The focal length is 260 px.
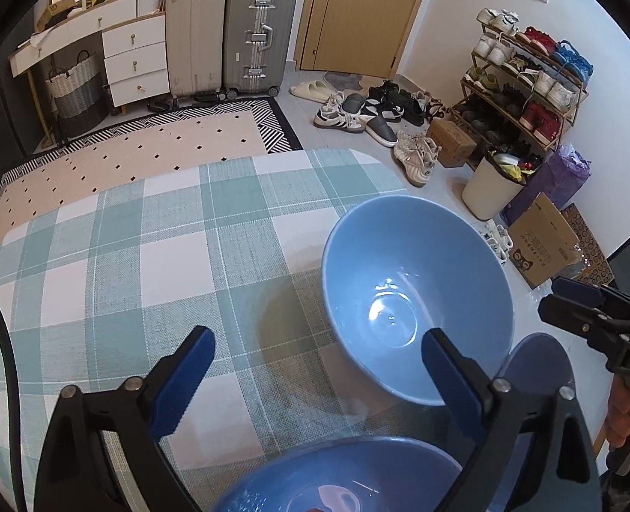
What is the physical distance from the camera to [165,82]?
122.5cm

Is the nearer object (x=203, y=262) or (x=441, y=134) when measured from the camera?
(x=203, y=262)

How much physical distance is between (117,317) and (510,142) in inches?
79.94

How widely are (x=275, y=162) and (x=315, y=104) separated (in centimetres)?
154.0

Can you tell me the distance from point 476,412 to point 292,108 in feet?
6.010

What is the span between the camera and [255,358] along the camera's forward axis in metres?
0.243

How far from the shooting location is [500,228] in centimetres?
106.7

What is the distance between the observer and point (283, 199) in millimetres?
359

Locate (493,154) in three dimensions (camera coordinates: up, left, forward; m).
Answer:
(0.539, -0.954, 1.088)

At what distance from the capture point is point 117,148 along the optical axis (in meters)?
1.141

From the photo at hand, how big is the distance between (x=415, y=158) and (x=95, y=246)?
4.651ft

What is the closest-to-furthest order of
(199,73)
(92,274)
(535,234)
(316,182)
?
(92,274) < (316,182) < (535,234) < (199,73)

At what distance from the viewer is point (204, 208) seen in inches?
12.90

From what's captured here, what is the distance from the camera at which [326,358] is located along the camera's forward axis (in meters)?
0.256

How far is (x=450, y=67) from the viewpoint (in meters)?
1.656

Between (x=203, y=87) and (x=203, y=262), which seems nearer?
(x=203, y=262)

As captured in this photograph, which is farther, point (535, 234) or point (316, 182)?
point (535, 234)

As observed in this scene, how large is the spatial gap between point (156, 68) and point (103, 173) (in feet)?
2.492

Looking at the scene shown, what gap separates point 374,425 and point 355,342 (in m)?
0.096

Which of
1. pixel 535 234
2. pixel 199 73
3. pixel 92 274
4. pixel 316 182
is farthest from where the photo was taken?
pixel 199 73

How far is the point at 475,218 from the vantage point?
126.0 cm

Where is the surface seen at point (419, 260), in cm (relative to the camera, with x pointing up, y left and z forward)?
(-0.5, -11.8, 28.0)

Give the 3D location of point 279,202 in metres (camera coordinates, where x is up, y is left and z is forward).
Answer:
(0.073, 0.049, 0.355)
